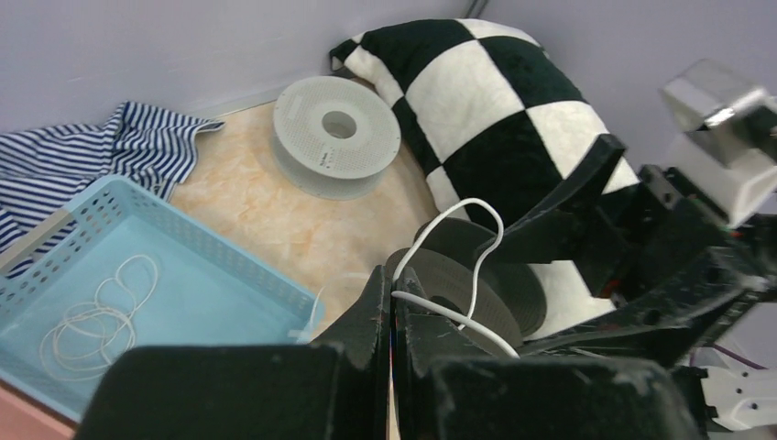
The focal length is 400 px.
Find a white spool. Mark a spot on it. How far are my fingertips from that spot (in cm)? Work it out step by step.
Where the fingertips would meet: at (395, 271), depth ~ 14.9 cm
White spool: at (335, 139), depth ~ 60.2 cm
Forward = object depth - fingertip depth = 60.2 - 14.9 = 45.3 cm
Right of the fingertips ~ -9.0 cm
Down from the fingertips ~ -14.1 cm
Straight-line distance = sqrt(forward**2 + right**2 + down**2) = sqrt(45.3**2 + (-9.0)**2 + (-14.1)**2) = 48.3 cm
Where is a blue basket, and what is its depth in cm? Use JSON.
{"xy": [224, 302], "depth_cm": 50.6}
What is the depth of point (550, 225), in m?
0.28
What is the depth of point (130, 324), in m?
0.46
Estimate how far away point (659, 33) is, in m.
0.66
